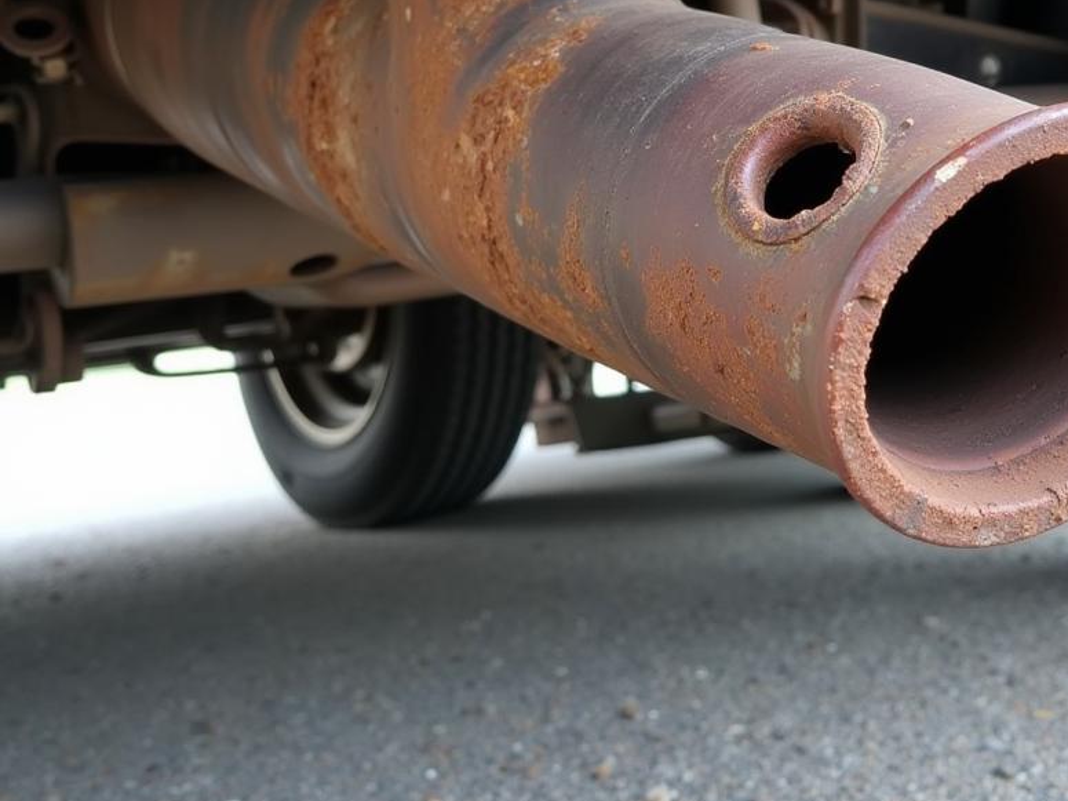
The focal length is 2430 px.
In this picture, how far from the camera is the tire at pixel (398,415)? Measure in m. 2.82 m
